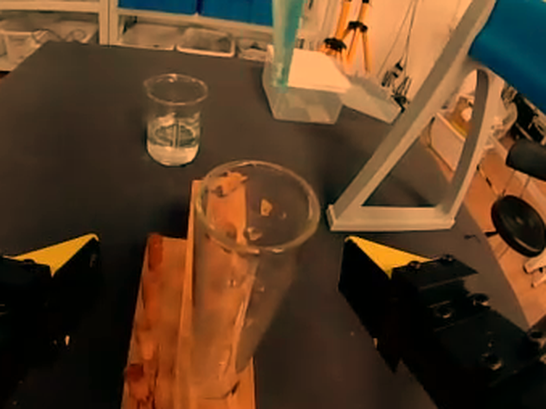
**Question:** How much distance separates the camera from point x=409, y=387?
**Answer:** ~23.6 centimetres

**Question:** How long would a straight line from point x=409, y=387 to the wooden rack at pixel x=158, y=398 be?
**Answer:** ~19.0 centimetres

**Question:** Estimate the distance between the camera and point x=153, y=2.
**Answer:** ~136.9 centimetres

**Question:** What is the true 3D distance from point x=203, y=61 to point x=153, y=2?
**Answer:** ~117.1 centimetres

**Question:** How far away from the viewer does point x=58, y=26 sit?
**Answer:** ~154.5 centimetres

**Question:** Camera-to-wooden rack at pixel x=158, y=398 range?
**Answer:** ~18.3 centimetres

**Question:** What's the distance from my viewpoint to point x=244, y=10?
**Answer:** ~144.2 centimetres

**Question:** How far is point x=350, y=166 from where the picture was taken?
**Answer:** ~43.0 centimetres

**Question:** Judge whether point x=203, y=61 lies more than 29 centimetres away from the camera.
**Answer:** yep

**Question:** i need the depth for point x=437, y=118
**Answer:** ~206.5 centimetres

